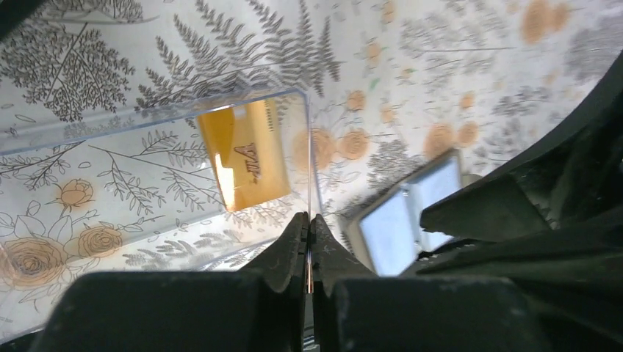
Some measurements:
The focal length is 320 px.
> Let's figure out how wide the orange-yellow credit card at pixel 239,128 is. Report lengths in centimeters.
About 5.4cm.
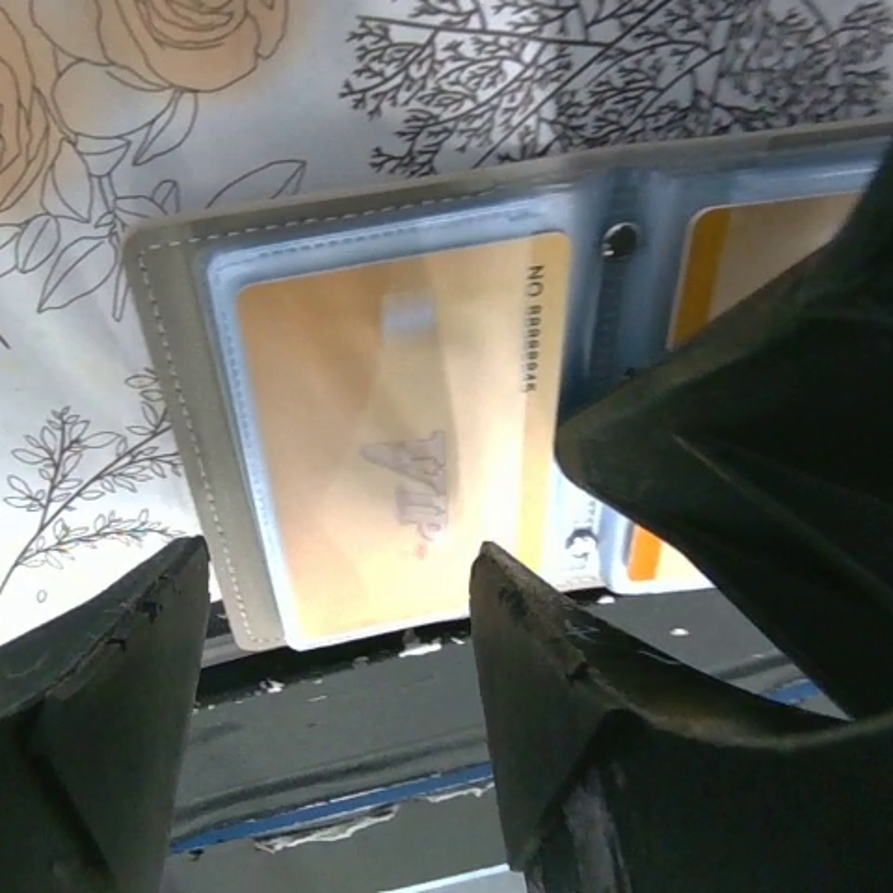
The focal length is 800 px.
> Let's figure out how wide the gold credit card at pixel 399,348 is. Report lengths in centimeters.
About 5.3cm.
